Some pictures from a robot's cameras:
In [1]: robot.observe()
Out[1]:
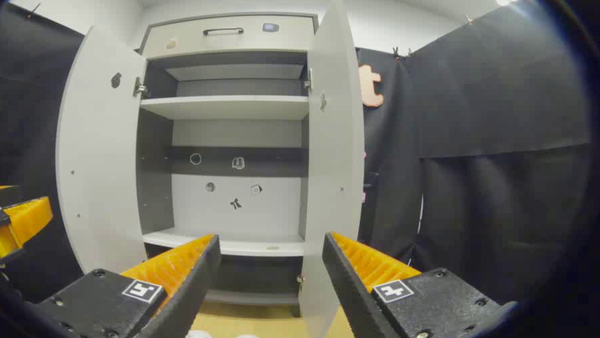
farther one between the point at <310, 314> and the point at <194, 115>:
point at <194, 115>
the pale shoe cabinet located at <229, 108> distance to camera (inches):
23.0
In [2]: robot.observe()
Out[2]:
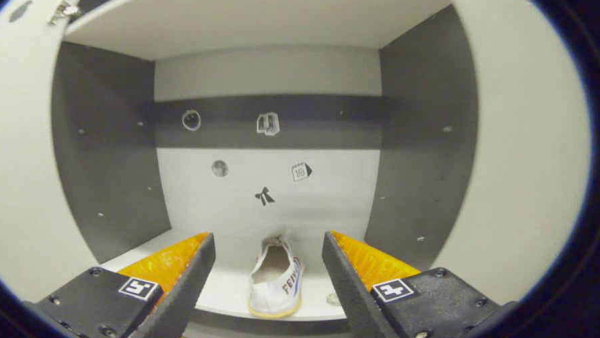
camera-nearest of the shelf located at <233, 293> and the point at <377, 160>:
shelf located at <233, 293>
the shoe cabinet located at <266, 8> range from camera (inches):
7.9
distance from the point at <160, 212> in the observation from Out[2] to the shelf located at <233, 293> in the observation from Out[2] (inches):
12.2
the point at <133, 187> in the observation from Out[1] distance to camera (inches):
17.8
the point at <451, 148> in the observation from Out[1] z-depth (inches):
35.5
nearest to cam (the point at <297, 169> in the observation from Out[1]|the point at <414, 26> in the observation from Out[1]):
point at <297, 169> in the observation from Out[1]
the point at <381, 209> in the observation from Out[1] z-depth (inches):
45.1
